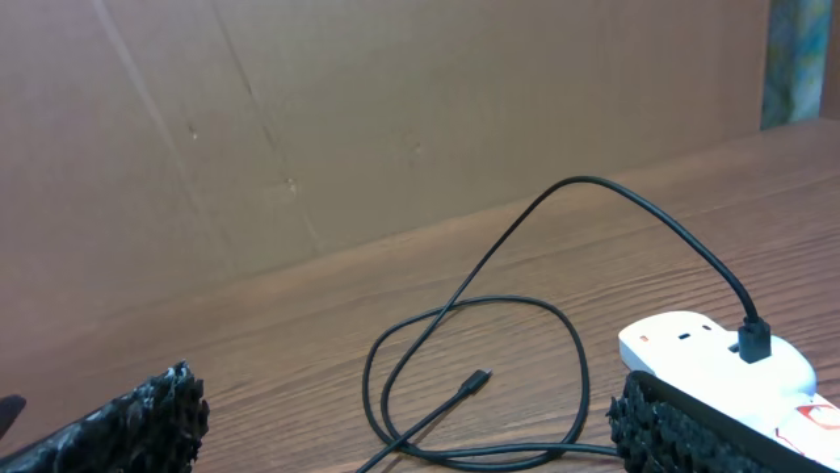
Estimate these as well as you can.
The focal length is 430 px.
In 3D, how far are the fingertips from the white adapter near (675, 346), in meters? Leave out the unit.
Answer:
0.261
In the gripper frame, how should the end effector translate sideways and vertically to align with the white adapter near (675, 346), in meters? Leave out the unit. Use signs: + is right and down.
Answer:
(0.173, 0.115)
